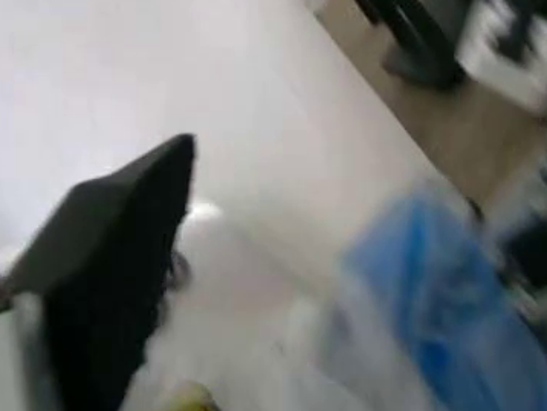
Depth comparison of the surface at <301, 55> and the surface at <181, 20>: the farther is the surface at <301, 55>.
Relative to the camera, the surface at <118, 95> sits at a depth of 524 millimeters.
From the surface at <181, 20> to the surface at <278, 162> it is 172 millimeters.
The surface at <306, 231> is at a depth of 611 millimeters.
